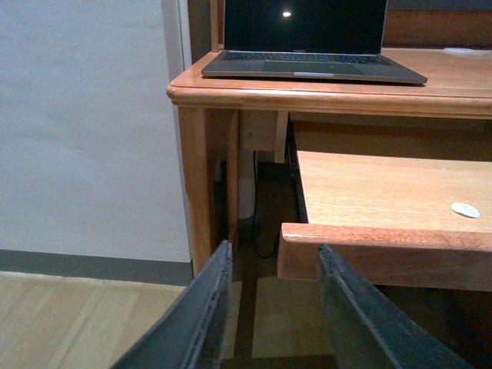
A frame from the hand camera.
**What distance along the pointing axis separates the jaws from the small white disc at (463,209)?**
0.171 meters

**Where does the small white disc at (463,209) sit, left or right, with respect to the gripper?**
Right

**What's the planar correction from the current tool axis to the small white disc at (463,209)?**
Right by 0.206 meters / down by 0.098 meters

